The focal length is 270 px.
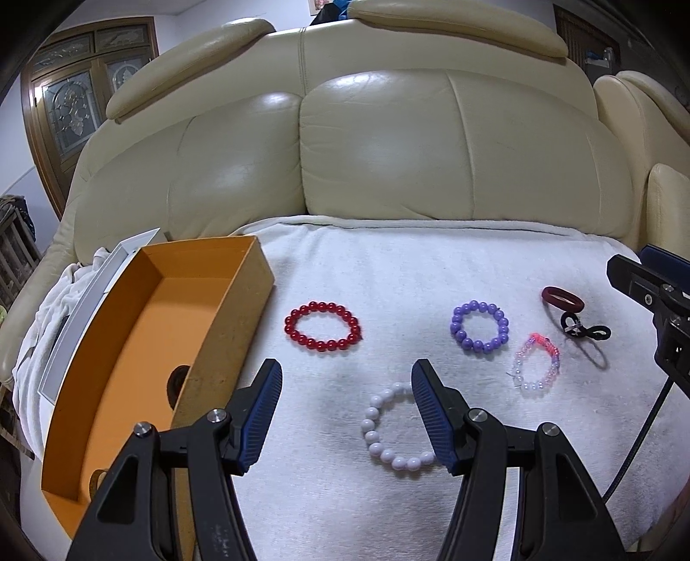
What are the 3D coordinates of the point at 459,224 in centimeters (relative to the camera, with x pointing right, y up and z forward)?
(15.6, 9.8, 32.7)

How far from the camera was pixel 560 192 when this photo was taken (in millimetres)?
282

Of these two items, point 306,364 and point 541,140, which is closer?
point 306,364

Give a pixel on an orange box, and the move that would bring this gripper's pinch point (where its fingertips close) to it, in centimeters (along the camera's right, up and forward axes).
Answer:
(142, 345), offset (-23.7, -2.3, 11.0)

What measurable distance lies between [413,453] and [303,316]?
15.5 centimetres

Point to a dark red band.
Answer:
[562, 298]

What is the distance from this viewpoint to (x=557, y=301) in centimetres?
19.0

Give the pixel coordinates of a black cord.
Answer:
(581, 330)

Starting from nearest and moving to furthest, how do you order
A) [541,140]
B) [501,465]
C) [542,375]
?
[501,465]
[542,375]
[541,140]

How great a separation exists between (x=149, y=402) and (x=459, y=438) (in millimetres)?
267

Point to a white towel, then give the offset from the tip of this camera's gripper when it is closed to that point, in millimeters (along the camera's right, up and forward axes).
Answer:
[430, 267], offset (92, 66, 142)

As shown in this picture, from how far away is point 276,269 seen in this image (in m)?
0.30

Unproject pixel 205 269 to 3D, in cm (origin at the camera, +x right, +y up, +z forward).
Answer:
(-16.7, 3.3, 28.6)

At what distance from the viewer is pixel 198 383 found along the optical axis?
6.23 inches

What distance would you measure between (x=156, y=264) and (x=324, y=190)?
10.47 inches

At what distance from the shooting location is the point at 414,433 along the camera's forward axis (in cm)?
15.9

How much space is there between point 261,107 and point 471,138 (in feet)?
1.16

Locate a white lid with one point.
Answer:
(95, 298)

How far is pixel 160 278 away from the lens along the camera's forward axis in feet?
1.02

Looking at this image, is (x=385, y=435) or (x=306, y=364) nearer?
(x=385, y=435)

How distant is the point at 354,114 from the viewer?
0.32 meters

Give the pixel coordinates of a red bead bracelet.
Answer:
[322, 328]

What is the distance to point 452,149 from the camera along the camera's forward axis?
0.29m
